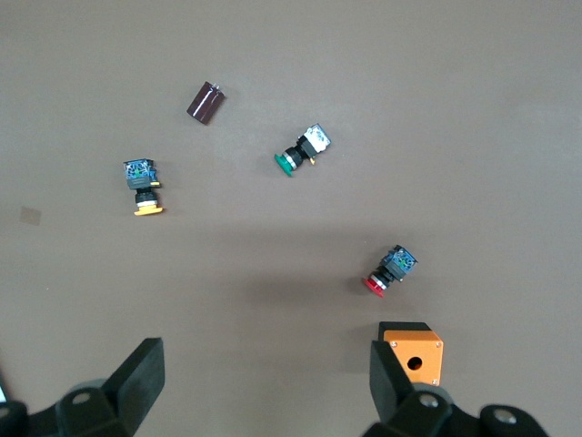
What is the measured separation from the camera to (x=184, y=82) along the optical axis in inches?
19.85

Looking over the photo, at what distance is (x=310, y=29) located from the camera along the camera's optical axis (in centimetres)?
49.5

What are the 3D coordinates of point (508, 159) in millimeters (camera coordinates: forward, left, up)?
(523, -323, 90)

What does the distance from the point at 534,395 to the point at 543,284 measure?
7.51 inches

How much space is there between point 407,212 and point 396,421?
1.527 feet

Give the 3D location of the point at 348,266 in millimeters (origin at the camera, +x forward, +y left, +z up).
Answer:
(545, -86, -72)

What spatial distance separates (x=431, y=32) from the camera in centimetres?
49.6

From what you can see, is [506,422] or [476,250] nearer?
[506,422]

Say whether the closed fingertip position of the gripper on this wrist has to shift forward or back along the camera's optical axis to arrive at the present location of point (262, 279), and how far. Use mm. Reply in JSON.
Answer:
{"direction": "forward", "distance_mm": 383}

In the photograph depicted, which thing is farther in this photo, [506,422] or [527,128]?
[527,128]

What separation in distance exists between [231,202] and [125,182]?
6.38 inches

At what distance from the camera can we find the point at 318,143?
492 millimetres

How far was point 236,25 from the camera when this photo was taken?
0.49 meters

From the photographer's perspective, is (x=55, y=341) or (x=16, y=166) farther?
(x=55, y=341)

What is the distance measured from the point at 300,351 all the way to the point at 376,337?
0.12 metres

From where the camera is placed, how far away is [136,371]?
4.86 inches

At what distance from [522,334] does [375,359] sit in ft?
1.82

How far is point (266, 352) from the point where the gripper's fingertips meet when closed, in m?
0.43

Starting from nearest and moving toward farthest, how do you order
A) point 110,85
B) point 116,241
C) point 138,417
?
point 138,417 → point 110,85 → point 116,241

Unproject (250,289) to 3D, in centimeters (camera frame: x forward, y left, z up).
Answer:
(55.0, 6.7, -10.8)

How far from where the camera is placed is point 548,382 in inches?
22.62

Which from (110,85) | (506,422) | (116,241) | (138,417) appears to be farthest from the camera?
(116,241)

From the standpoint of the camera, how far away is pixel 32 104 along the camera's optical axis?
0.51 meters

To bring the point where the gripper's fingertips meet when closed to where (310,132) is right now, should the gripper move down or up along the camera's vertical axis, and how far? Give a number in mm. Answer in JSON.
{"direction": "up", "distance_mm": 182}

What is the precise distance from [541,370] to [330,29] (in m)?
0.63

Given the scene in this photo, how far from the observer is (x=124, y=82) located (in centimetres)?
50.4

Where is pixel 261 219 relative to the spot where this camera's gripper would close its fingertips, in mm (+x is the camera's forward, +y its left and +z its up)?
(370, 37, 60)
